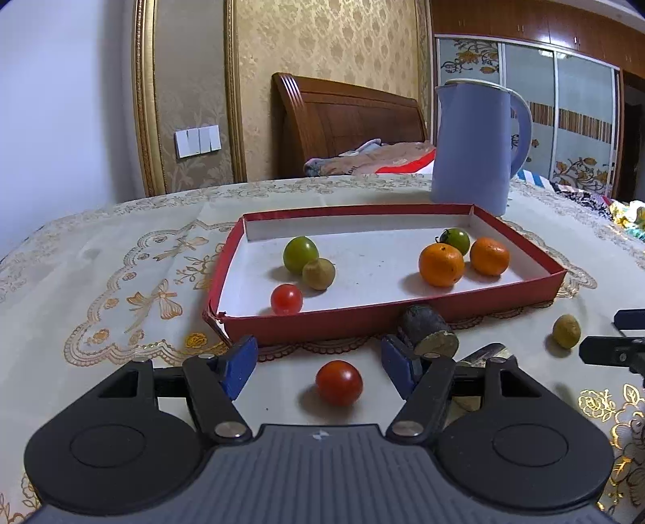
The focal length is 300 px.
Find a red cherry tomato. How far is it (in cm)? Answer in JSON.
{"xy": [339, 383], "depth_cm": 15.7}
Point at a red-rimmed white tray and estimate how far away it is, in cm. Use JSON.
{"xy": [373, 244], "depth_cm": 34.1}
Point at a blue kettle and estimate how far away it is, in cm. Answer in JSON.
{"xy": [473, 170], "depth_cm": 42.7}
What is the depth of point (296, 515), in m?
0.037
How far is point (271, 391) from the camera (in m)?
0.173
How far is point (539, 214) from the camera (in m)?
0.466
